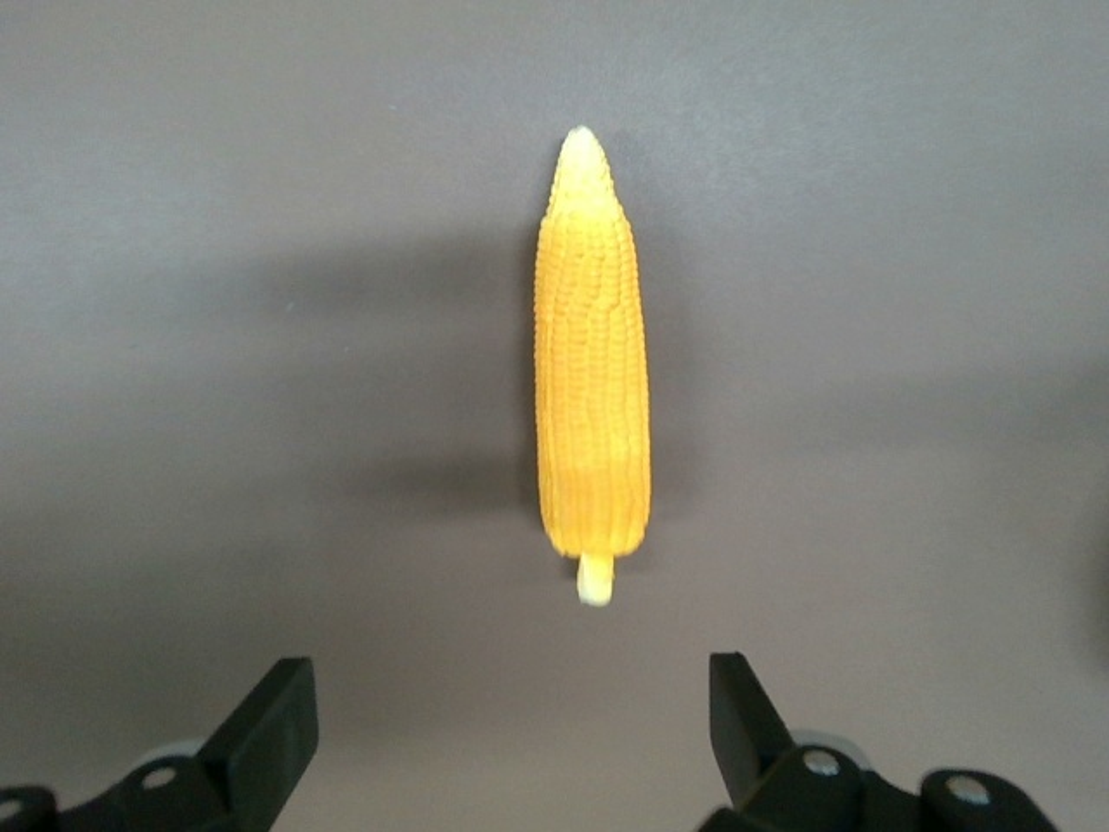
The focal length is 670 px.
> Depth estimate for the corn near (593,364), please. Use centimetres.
26.9
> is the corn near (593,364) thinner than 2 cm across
no
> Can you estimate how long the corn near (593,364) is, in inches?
8.2
